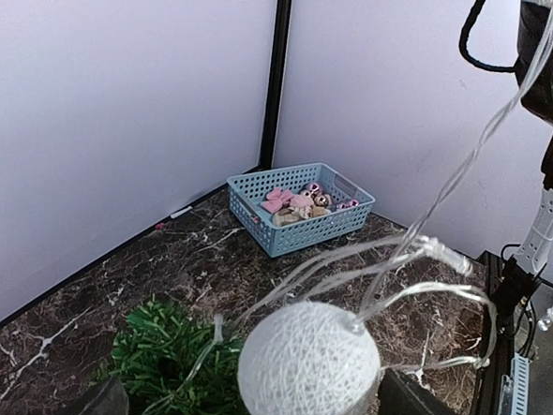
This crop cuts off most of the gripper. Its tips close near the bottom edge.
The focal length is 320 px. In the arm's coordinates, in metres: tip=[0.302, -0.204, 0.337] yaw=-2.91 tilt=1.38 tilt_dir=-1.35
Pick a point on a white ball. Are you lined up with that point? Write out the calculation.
White ball: at (308, 369)
Spot straight below the gripper: (254, 396)
Gap right in the image ≈ 0.015 m
Gap up in the image ≈ 0.002 m
Image right, in the arm's axes = (cos(yaw), sin(yaw)) = (cos(-2.91), sin(-2.91)) = (-0.973, -0.230)
Image up, in the arm's axes = (-sin(yaw), cos(yaw)) = (0.230, -0.973)
Move = gap right × image right + gap up × image up = 0.015 × (-0.973, -0.230) + 0.002 × (0.230, -0.973) = (-0.014, -0.005) m
Goal = tip + move = (0.302, -0.204) + (-0.014, -0.005) = (0.288, -0.209) m
Distance to move = √((-0.014)² + (-0.005)²) = 0.015 m
Lined up (within 0.02 m)? 0.015 < 0.02, so yes
